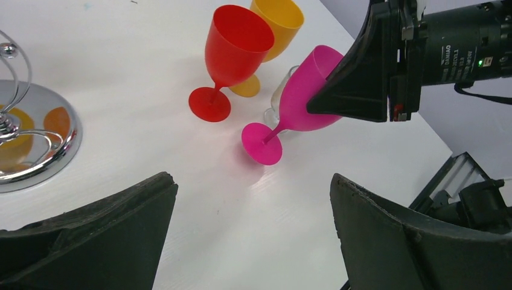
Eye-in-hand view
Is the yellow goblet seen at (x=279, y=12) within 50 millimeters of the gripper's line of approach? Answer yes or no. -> no
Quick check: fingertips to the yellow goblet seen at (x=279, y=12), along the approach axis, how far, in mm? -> roughly 358 millimeters
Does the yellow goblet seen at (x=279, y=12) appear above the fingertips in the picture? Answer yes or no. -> yes
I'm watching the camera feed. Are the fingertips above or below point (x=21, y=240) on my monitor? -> above
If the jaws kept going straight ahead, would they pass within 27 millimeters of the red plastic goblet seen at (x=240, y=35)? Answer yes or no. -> no
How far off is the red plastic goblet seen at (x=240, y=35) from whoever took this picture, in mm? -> roughly 372 millimeters
